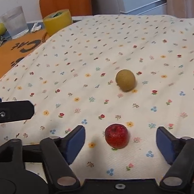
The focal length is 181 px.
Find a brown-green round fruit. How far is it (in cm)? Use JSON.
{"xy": [125, 80], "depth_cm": 22.6}
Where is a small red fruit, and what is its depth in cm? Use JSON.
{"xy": [116, 135], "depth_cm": 17.0}
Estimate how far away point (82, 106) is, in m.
0.228
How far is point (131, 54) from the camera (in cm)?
28.8
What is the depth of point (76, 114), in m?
0.220
